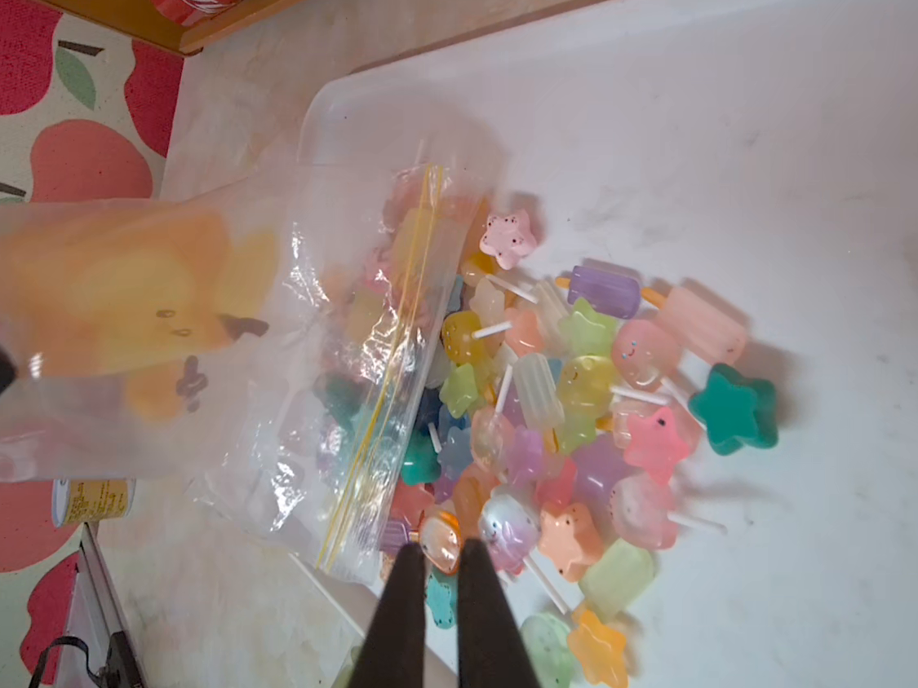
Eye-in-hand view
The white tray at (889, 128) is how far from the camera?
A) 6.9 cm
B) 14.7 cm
B)
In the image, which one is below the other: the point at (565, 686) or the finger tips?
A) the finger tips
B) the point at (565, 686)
B)
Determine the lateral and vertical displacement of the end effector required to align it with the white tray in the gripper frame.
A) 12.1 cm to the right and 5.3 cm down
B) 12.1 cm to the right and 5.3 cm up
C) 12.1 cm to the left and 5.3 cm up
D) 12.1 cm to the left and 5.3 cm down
B)
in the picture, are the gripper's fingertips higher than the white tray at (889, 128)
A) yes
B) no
B)
